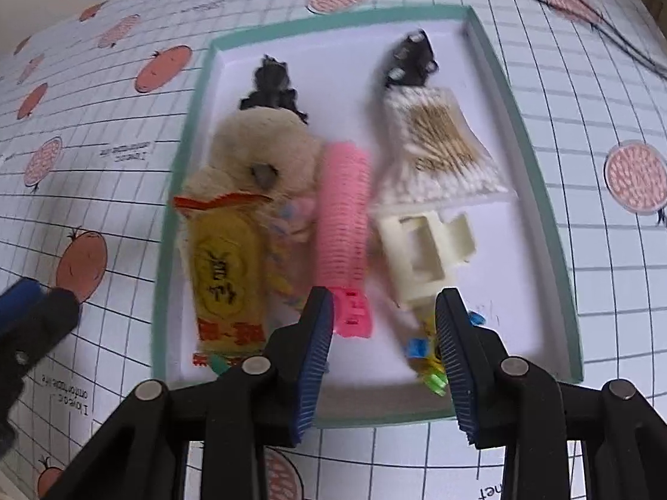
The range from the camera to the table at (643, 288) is 19.6 cm.
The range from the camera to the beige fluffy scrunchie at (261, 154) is 20.2 cm.
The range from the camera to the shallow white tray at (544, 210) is 19.8 cm.
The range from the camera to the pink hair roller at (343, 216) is 19.3 cm.
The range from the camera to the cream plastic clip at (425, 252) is 18.8 cm.
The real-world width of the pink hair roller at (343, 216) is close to 2.9 cm.
